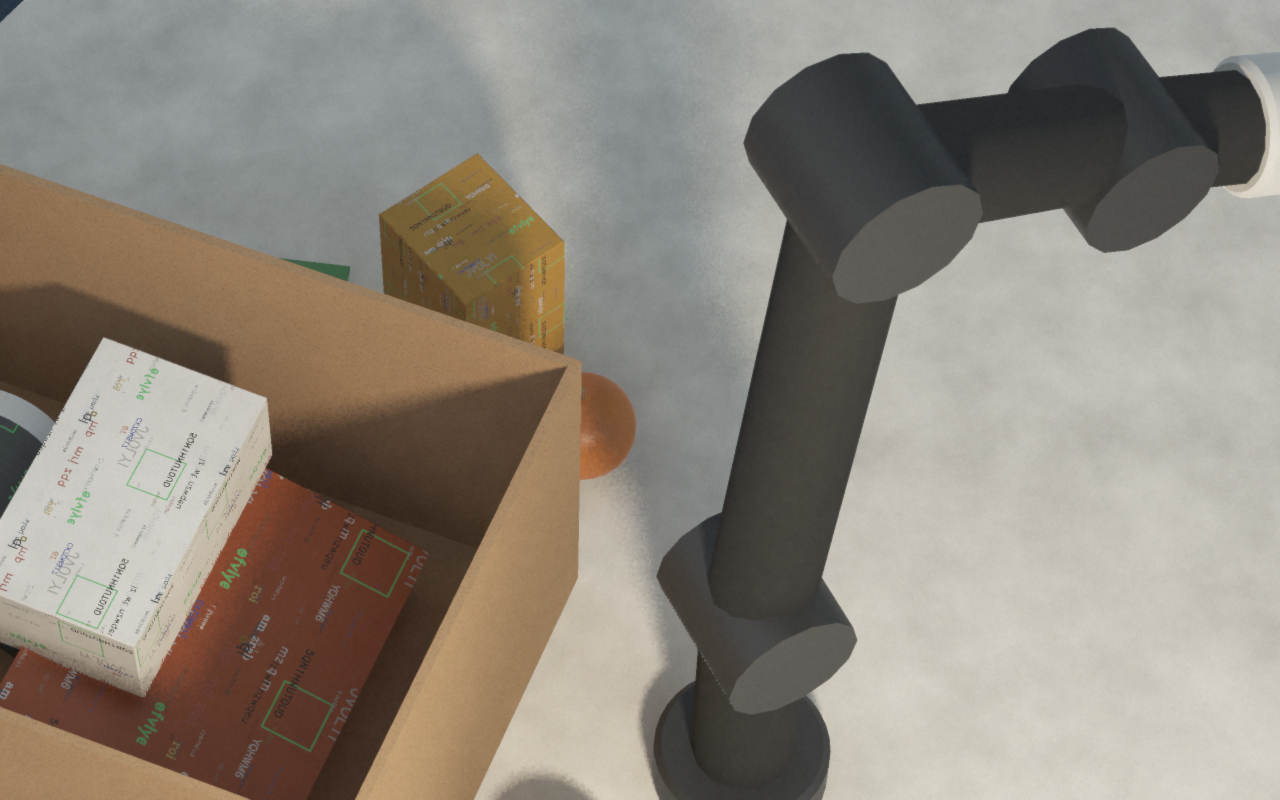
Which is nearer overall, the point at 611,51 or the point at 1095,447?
the point at 1095,447

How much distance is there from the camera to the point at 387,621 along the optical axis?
6.305 feet

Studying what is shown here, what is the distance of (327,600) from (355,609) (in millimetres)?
16

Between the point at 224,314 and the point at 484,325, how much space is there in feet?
0.509

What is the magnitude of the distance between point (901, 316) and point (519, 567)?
1.229ft

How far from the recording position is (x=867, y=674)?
197.6 cm

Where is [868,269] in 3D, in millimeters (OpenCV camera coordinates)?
(97, -55, 1493)

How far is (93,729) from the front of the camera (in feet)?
6.049

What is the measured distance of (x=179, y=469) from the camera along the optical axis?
1849 mm

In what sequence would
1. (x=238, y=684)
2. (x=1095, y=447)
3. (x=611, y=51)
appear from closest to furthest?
1. (x=238, y=684)
2. (x=1095, y=447)
3. (x=611, y=51)

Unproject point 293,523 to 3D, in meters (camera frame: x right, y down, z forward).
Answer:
(-0.190, 0.068, 1.931)

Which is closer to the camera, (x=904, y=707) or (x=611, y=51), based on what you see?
(x=904, y=707)

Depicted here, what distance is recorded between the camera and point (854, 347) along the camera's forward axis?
1566mm

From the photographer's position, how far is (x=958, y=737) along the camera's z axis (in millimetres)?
1955

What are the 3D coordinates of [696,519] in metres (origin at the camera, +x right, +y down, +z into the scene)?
(0.033, 0.069, 2.029)

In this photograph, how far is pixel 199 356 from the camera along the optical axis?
1956mm

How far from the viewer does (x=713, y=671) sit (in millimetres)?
1768

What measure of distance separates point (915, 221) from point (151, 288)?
0.580 m

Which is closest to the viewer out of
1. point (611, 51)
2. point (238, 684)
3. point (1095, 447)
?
point (238, 684)

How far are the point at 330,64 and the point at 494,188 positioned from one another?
0.257 m

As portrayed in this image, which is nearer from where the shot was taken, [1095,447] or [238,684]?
[238,684]

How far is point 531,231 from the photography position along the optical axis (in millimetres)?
1979

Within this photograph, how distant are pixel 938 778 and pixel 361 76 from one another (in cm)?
59.4
